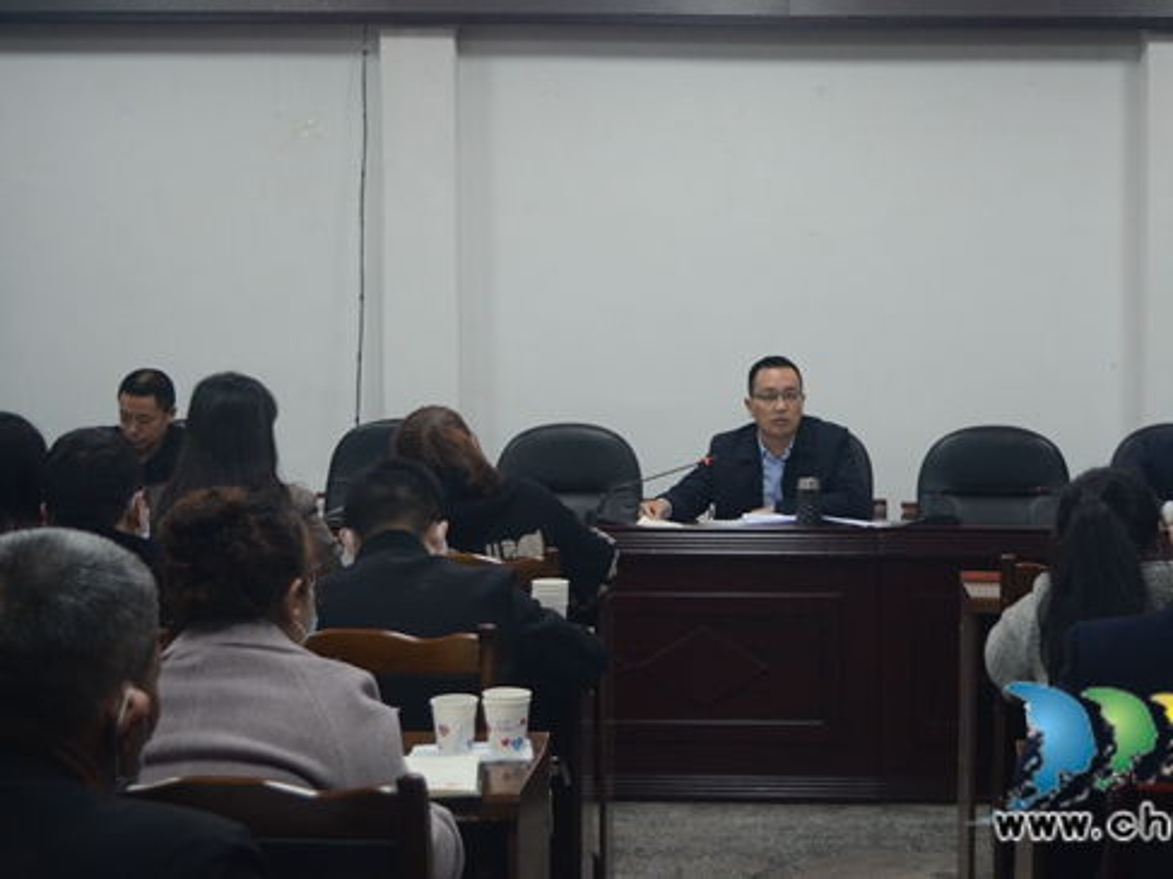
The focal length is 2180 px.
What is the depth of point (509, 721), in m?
3.31
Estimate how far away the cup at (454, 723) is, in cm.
337.0
